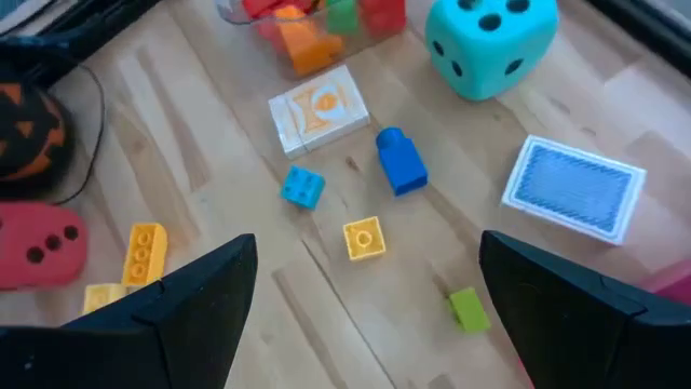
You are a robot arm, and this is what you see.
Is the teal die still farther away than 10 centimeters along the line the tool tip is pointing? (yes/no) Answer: yes
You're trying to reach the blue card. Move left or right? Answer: right
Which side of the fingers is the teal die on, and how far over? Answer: right by 10.2 centimeters
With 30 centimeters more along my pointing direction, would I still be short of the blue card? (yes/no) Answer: no
